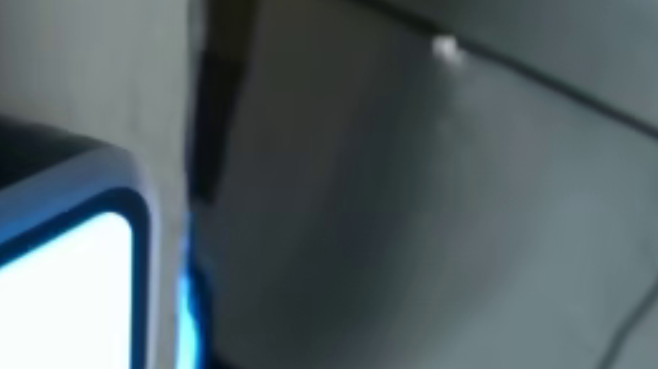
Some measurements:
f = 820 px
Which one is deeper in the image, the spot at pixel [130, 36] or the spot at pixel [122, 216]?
spot at pixel [130, 36]
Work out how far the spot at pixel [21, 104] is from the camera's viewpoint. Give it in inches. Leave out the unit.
9.4
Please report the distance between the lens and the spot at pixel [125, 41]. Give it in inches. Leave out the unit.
9.2
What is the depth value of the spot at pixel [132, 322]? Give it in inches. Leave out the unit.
7.2
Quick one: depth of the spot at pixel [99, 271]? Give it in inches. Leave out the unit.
6.6
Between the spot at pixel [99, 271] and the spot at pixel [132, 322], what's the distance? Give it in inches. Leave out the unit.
0.8
